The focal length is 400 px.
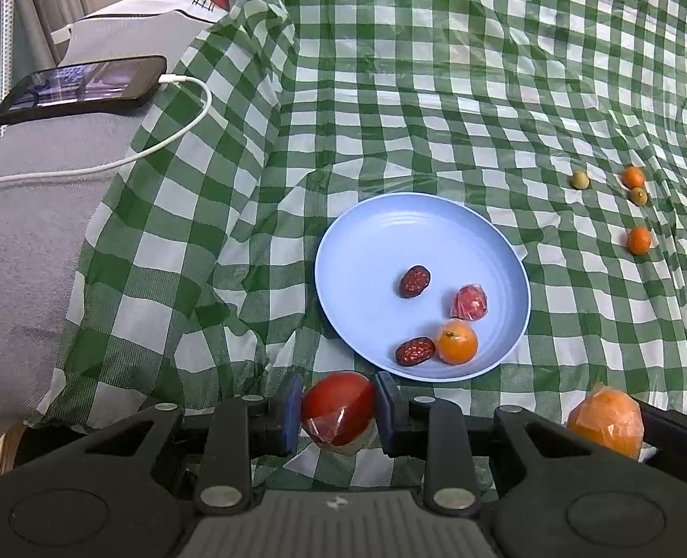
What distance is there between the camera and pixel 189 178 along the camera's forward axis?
306 mm

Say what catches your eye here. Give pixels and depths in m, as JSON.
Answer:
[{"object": "blue plate", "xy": [379, 228], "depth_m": 0.392}, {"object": "phone", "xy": [83, 88], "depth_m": 0.253}, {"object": "green checked cloth", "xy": [459, 89], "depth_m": 0.567}, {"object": "wrapped red tomato", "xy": [337, 405], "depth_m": 0.129}]

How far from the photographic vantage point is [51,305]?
6.92 inches

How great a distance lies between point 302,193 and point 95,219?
0.23m

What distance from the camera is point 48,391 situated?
15.8 cm

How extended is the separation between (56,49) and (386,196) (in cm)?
76.6

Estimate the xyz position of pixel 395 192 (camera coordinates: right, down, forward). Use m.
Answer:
(0.058, -0.096, 0.429)

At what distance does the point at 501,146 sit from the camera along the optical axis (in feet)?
1.63

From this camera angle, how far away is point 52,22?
0.52 m

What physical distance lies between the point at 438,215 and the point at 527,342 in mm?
158

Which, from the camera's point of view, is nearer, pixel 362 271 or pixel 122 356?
pixel 122 356

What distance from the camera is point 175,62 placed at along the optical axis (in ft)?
1.08

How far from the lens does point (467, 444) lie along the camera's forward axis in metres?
0.08

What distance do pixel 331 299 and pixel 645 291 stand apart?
1.237 ft

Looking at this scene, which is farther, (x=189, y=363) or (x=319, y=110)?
(x=319, y=110)

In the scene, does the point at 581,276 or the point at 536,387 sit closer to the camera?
the point at 536,387

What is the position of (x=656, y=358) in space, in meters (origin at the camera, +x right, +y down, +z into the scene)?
(0.338, 0.085, 0.322)

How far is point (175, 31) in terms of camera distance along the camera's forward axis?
35.0 cm
